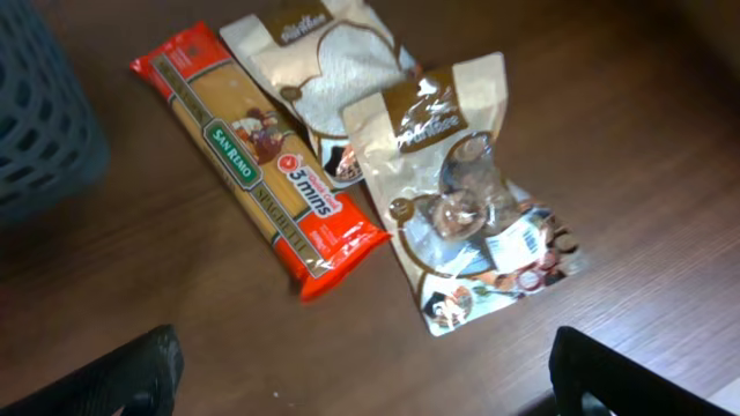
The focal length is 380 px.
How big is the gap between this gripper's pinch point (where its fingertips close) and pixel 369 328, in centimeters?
26.3

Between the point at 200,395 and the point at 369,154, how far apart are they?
0.268m

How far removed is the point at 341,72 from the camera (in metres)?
0.392

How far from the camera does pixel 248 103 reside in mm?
369

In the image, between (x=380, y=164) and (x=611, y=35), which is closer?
(x=380, y=164)

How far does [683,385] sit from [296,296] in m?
0.359

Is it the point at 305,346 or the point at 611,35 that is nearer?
the point at 305,346

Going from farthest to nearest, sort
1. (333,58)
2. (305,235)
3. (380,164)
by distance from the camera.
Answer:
(333,58) → (380,164) → (305,235)

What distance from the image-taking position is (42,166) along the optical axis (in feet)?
1.016

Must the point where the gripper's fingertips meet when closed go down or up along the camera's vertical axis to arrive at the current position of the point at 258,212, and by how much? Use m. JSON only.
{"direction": "up", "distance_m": 0.031}

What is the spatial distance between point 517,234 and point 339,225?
161 mm

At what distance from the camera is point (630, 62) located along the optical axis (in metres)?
0.414

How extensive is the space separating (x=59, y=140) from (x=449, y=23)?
0.400 metres

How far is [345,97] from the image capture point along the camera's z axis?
15.29 inches

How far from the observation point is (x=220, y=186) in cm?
38.0

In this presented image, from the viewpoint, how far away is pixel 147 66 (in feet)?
1.249

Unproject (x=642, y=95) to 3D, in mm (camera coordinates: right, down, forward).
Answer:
(300, -122, 405)

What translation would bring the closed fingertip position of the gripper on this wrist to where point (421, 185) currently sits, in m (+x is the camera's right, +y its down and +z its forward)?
(0.051, -0.055, 0.253)

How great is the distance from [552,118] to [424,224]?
0.609 feet

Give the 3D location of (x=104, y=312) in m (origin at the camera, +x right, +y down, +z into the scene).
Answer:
(-0.247, 0.099, 0.350)

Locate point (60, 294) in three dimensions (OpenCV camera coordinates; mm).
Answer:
(-292, 83, 354)

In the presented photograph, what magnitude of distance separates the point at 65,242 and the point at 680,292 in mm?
598

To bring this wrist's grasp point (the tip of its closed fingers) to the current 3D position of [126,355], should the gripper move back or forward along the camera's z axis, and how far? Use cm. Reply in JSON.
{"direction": "back", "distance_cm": 2.0}

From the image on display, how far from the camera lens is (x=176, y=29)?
1.400 feet

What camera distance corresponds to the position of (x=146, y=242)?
0.366m

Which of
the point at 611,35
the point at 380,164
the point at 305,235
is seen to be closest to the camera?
the point at 305,235

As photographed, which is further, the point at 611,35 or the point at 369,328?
the point at 611,35
